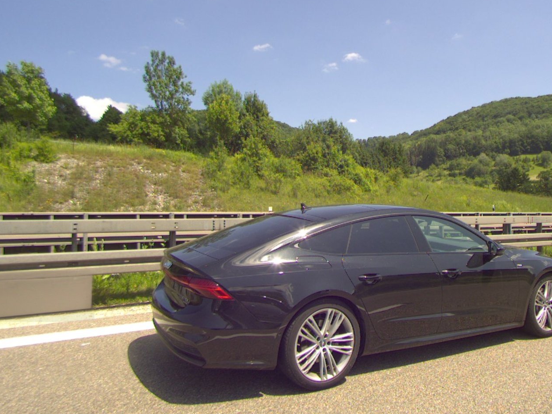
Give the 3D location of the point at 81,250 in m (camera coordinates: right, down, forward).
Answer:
(-3.11, 0.67, 7.34)

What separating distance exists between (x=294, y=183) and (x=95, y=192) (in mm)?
14078

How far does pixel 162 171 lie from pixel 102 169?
4168mm

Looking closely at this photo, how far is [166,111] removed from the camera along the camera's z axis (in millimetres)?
56653

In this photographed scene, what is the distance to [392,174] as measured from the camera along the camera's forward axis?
42180 mm

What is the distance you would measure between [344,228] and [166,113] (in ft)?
168

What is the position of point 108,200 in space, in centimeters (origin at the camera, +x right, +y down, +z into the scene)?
(-1018, -37, 2768)

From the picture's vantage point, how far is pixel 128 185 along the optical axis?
98.5 feet

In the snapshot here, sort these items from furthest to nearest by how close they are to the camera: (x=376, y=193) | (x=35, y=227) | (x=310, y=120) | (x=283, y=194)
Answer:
(x=310, y=120) → (x=376, y=193) → (x=283, y=194) → (x=35, y=227)

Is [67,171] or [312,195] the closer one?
[67,171]

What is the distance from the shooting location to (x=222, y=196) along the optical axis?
103 feet

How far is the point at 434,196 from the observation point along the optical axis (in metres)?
40.2

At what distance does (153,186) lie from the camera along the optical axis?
31.0 metres

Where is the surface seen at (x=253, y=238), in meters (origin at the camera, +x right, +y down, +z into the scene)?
(-0.17, 0.23, 3.41)

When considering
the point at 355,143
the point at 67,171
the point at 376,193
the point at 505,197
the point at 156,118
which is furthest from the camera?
the point at 355,143

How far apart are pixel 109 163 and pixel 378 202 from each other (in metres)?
21.1

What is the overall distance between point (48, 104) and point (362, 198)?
84.9 feet

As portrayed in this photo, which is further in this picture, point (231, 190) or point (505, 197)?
point (505, 197)

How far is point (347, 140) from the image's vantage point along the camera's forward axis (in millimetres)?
67366

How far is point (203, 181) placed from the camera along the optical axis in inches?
1319

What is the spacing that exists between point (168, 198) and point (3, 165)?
10.5 m

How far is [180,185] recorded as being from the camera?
31788mm
